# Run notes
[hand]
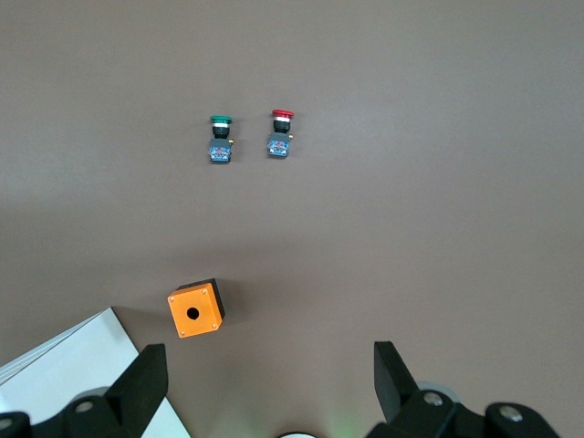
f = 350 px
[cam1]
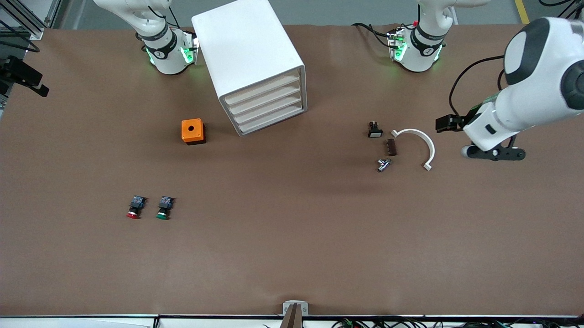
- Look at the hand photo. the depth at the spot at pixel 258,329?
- around 0.681 metres
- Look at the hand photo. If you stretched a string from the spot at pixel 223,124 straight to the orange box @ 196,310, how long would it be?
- around 0.329 metres
